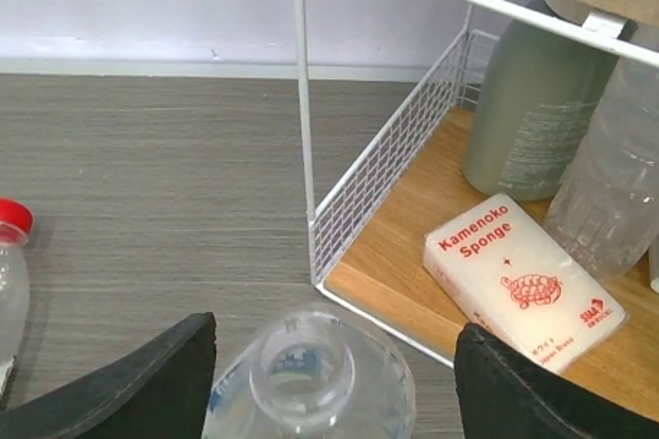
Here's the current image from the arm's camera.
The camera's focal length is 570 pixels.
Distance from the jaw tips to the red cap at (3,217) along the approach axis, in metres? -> about 0.174 metres
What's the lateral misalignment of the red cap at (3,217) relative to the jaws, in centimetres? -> 21.8 centimetres to the left
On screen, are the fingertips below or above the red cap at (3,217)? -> below
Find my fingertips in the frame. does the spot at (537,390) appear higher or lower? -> lower
